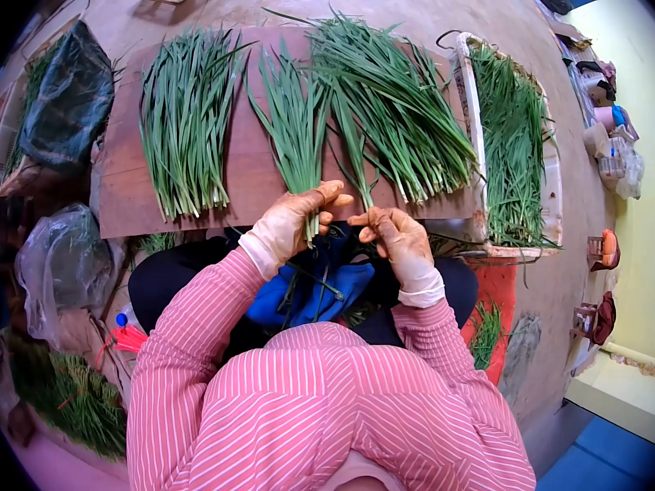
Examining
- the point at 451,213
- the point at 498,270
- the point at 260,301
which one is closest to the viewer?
the point at 451,213

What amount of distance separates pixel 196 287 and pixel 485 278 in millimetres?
1106

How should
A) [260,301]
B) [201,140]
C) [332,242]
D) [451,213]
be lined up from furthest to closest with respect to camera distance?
[332,242]
[260,301]
[451,213]
[201,140]

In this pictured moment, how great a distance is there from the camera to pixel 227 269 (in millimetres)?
274

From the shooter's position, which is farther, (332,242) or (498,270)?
(498,270)

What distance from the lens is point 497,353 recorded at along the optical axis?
0.995m

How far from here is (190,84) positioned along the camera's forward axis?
1.033ft

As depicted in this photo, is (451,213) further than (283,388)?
Yes

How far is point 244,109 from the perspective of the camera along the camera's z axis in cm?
37.2

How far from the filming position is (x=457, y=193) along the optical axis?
1.544 ft

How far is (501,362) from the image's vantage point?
0.973 m

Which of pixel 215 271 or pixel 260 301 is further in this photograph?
pixel 260 301

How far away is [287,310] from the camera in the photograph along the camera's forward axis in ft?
1.773

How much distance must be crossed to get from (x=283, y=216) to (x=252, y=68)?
31.6 centimetres

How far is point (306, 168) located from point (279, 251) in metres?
0.128

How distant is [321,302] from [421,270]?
10.11 inches

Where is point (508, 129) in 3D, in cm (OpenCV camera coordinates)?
(56.1, -37.2, 57.3)

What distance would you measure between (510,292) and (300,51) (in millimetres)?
1280

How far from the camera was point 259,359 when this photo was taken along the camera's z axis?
0.304 meters

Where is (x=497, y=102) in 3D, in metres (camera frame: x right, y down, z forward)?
(0.492, -0.428, 0.525)

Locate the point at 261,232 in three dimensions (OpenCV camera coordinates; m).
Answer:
(-0.079, -0.016, 0.297)

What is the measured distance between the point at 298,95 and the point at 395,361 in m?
0.444

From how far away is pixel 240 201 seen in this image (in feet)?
1.274
